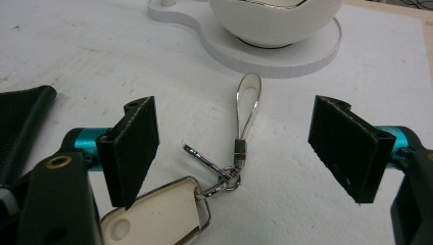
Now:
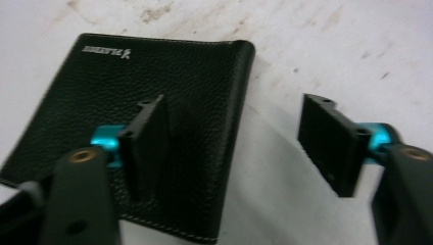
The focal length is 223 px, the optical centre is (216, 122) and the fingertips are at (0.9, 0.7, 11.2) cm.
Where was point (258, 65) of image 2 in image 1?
[62, 99]
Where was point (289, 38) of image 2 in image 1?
[84, 83]
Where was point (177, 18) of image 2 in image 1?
[12, 83]
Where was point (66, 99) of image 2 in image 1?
out of view
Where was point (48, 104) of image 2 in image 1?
out of view
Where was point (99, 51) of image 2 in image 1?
out of view
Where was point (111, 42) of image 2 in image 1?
out of view
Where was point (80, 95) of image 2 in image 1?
out of view
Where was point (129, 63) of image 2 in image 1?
out of view
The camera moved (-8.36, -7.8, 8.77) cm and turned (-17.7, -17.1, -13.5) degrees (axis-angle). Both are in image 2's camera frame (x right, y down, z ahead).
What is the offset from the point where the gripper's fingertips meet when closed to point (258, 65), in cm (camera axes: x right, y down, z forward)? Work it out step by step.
In image 1: (62, 99)
Lens distortion: small
Corrected for the turn = (62, 99) rotated by (17.7, 17.1, 13.5) degrees = (152, 6)
Parallax in x = 152 − 258 = -106 px
Pixels from centre = 152 − 216 = -64 px
Depth = (focal length × move right − pixels from centre × move ahead) ÷ parallax = (223 × (-8.36) − (-64) × 8.77) ÷ (-106) = (-1864.28 − (-561.28)) ÷ (-106) = -1303 ÷ (-106) = 12.3 cm
Right of the camera = (x − centre x) × depth ÷ focal length = (258 − 216) × 12.3 ÷ 223 = 2.3 cm
Down from the camera = (y − centre y) × depth ÷ focal length = (65 − 122) × 12.3 ÷ 223 = -3.1 cm
Offset = (right, down, depth) − fingertips = (2.3, -3.1, 12.3) − (0.9, 0.7, 11.2) = (1.4, -3.8, 1.1) cm
Between the fingers? no
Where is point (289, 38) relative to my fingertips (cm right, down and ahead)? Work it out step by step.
In image 1: (84, 83)
Lens distortion: small
Corrected for the turn = (84, 83) rotated by (17.7, 17.1, 13.5) degrees = (172, -8)
Parallax in x = 172 − 289 = -117 px
Pixels from centre = 172 − 216 = -44 px
Depth = (focal length × move right − pixels from centre × move ahead) ÷ parallax = (223 × (-8.36) − (-44) × 8.77) ÷ (-117) = (-1864.28 − (-385.88)) ÷ (-117) = -1478.4 ÷ (-117) = 12.6 cm
Right of the camera = (x − centre x) × depth ÷ focal length = (289 − 216) × 12.6 ÷ 223 = 4.1 cm
Down from the camera = (y − centre y) × depth ÷ focal length = (38 − 122) × 12.6 ÷ 223 = -4.7 cm
Offset = (right, down, depth) − fingertips = (4.1, -4.7, 12.6) − (0.9, 0.7, 11.2) = (3.2, -5.4, 1.4) cm
Between the fingers? no
